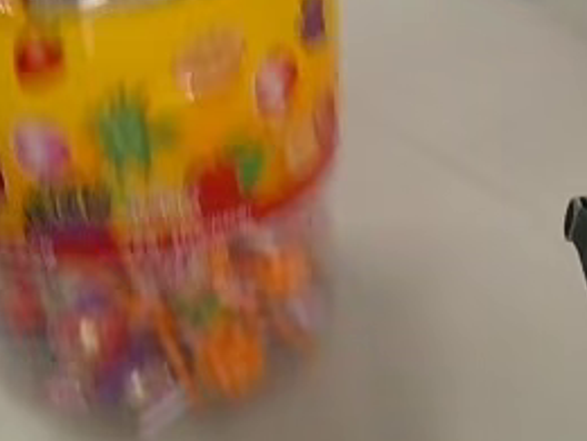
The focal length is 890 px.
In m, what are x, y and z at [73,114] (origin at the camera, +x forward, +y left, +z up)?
(0.216, 0.055, 0.027)

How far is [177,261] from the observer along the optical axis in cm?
25.2

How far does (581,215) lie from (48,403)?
228 millimetres

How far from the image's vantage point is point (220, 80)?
226 mm

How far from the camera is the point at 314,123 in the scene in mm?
261

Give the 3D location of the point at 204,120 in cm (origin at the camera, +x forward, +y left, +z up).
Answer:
(23.0, 2.4, 2.6)

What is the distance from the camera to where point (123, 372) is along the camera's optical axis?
277 mm

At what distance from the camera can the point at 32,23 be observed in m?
0.204

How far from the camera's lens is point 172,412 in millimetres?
293

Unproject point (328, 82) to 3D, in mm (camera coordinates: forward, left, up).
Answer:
(264, -10, 41)

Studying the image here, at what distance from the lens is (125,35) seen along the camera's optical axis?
20.8cm

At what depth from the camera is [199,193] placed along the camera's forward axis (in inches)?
9.45

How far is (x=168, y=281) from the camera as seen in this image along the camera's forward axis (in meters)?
0.256

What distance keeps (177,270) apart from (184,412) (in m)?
0.064
